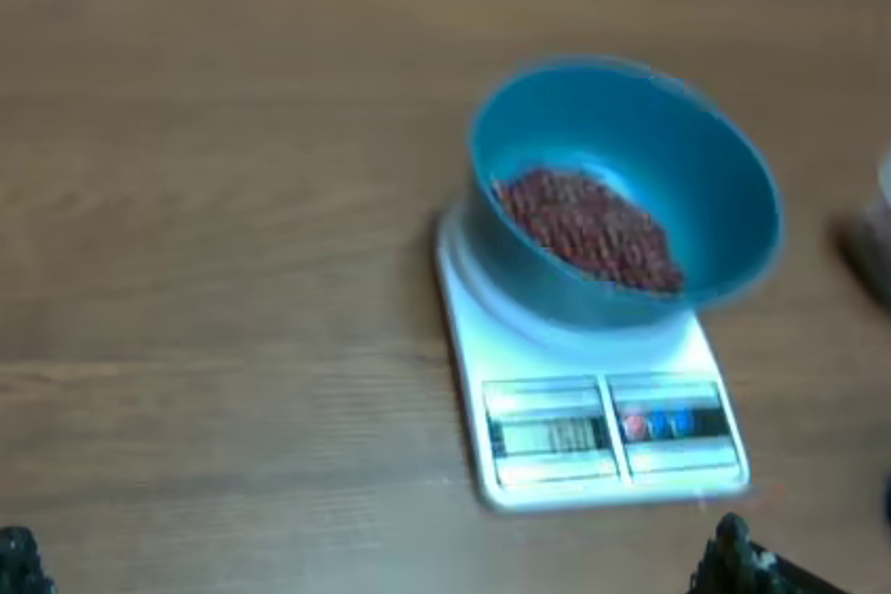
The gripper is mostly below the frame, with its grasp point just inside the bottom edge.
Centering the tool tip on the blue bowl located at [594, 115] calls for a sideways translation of 12.9 cm to the right.
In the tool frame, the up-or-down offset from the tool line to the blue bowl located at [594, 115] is 0.4 cm up.
